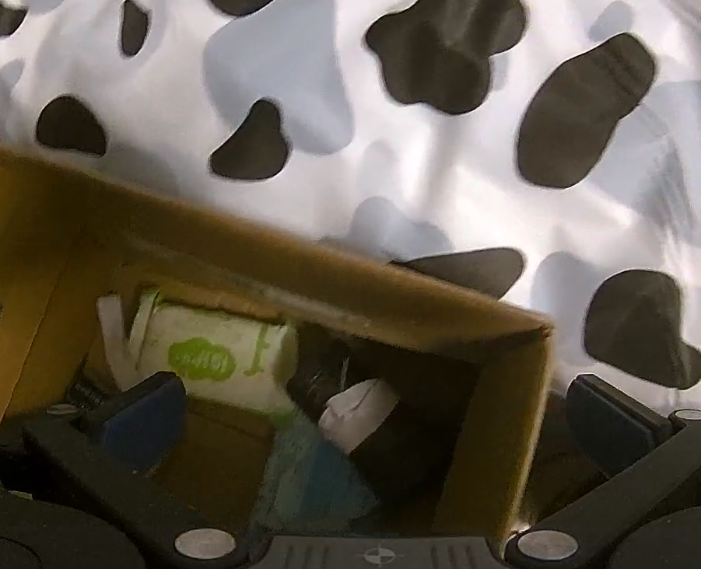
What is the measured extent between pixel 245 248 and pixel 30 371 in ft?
0.595

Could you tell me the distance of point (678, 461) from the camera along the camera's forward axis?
0.073 meters

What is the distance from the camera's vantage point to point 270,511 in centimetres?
32.1

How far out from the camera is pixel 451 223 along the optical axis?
0.786 feet

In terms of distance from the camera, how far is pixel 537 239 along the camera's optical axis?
23.7cm

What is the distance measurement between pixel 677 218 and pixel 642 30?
9.2cm

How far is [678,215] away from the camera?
214 millimetres

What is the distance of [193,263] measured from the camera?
27.1cm

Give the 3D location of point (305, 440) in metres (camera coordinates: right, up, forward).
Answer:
(-0.026, -0.090, 0.327)

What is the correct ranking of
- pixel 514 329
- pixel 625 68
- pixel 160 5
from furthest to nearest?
1. pixel 160 5
2. pixel 625 68
3. pixel 514 329

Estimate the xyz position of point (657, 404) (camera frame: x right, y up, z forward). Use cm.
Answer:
(15.2, -6.3, 26.0)

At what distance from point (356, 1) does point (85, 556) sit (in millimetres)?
252

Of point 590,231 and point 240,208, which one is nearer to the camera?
point 590,231

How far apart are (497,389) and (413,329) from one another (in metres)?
0.042

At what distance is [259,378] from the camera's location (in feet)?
1.093

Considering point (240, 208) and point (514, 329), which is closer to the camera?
point (514, 329)

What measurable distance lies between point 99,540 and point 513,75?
232mm

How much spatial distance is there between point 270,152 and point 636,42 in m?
0.175

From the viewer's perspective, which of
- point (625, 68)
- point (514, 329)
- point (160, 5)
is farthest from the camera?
point (160, 5)

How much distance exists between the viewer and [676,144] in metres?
0.213

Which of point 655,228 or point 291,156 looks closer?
point 655,228

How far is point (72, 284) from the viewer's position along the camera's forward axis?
32.2cm

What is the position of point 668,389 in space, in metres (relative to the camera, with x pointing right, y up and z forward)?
(0.154, -0.054, 0.252)
